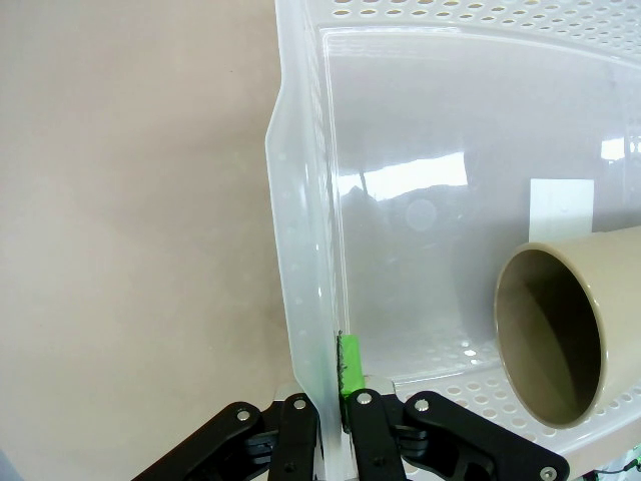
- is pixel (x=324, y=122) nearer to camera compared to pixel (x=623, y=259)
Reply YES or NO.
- NO
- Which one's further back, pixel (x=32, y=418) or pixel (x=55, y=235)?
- Comparing pixel (x=32, y=418) with pixel (x=55, y=235), the object at greater depth is pixel (x=32, y=418).
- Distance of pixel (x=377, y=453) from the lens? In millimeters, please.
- Looking through the camera, pixel (x=377, y=453) is about 80 millimeters away.
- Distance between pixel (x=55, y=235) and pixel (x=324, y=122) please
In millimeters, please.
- The real-world distance between pixel (x=55, y=235) and pixel (x=324, y=122) is approximately 172 millimeters.
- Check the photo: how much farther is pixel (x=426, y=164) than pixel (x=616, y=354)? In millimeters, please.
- The range offset of pixel (x=426, y=164) beyond pixel (x=616, y=354) is 74 millimeters.
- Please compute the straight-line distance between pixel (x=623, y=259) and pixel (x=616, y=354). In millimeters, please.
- The distance of pixel (x=623, y=259) from pixel (x=616, y=354) is about 39 millimeters.
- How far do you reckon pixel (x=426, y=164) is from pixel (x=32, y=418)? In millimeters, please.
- The direct distance between pixel (x=426, y=164) and pixel (x=32, y=418) works out to 373 millimeters.
